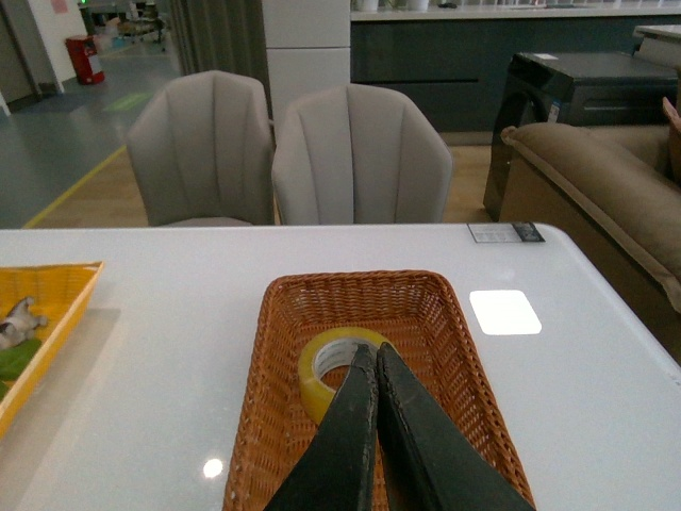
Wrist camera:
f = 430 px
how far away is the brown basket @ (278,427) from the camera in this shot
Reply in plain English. Estimated at 436 millimeters.
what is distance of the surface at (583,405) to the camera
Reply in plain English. The depth is 499 millimeters.
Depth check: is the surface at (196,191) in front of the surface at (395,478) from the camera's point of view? no
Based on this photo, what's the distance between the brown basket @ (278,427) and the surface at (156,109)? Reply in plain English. I'd say 1222 millimeters.
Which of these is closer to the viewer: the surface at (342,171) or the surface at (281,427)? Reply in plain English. I'd say the surface at (281,427).
